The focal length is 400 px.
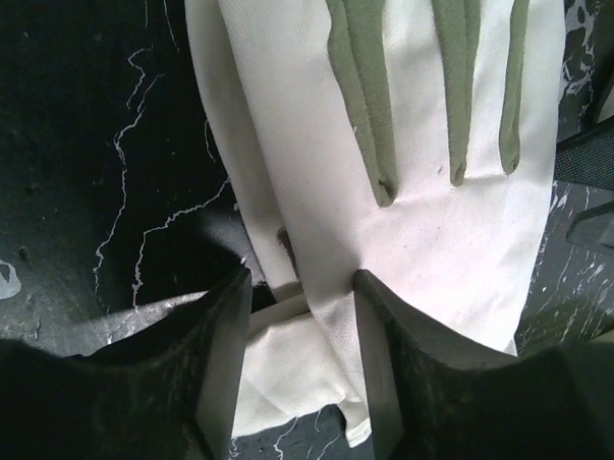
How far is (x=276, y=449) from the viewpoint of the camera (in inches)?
8.05

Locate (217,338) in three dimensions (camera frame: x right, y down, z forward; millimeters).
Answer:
(-22, 26, 97)

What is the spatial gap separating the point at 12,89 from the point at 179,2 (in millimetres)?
47

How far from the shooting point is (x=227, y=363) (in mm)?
109

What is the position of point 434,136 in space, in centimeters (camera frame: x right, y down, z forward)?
(4.5, -3.3, 14.2)

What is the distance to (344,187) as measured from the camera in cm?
13.1

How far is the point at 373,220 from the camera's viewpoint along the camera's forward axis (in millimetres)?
141

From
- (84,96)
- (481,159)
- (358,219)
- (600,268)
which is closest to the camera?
(84,96)

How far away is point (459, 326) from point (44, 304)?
0.177 metres

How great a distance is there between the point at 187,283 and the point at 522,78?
150 millimetres

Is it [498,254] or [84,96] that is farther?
[498,254]

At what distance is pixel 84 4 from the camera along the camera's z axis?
0.096 m

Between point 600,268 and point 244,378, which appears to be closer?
point 244,378

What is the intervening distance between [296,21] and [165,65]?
38mm

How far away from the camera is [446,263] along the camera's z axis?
17.0cm

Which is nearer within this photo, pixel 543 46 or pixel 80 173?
pixel 80 173

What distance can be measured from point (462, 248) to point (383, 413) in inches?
3.75

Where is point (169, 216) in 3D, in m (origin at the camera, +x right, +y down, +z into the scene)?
(-0.044, -0.004, 0.128)

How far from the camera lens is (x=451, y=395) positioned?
0.052 meters

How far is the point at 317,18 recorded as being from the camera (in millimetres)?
108

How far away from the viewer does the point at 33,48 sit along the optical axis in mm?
94

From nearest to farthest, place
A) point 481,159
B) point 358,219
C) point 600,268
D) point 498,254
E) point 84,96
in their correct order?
point 84,96 → point 358,219 → point 481,159 → point 498,254 → point 600,268

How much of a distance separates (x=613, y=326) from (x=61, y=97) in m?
0.523
